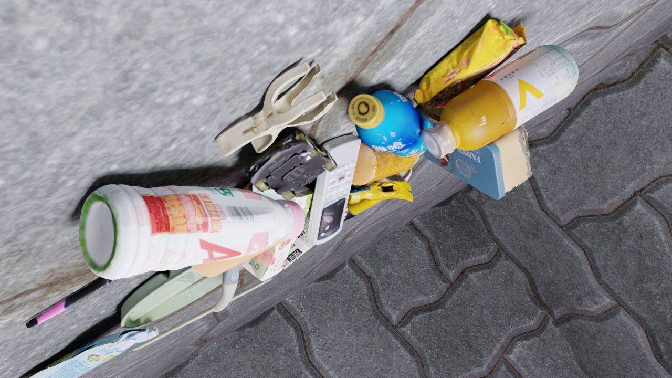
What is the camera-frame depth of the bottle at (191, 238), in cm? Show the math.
Opposite edges: (79, 232), (301, 232)
Real size parallel to the image plane ~ 18.9 cm
Size in pixels = 301 - 79 = 222 px
Focal length ~ 480 px
Distance from the camera = focal length * real size / size in pixels = 480 * 18.9 / 222 = 40.9 cm
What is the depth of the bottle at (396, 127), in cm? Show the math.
Opposite edges: (352, 122), (434, 122)
Real size parallel to the image plane ~ 9.1 cm
Size in pixels = 434 - 352 = 82 px
Distance from the camera = focal length * real size / size in pixels = 480 * 9.1 / 82 = 53.3 cm
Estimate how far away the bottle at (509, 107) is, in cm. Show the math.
Opposite edges: (427, 148), (573, 58)
Real size parallel to the image plane ~ 19.5 cm
Size in pixels = sqrt((573 - 427)**2 + (148 - 58)**2) = 172 px
Distance from the camera = focal length * real size / size in pixels = 480 * 19.5 / 172 = 54.4 cm
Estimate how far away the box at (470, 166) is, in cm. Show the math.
Opposite edges: (424, 156), (526, 130)
Real size parallel to the image plane ~ 13.9 cm
Size in pixels = sqrt((526 - 424)**2 + (156 - 130)**2) = 105 px
Distance from the camera = focal length * real size / size in pixels = 480 * 13.9 / 105 = 63.5 cm
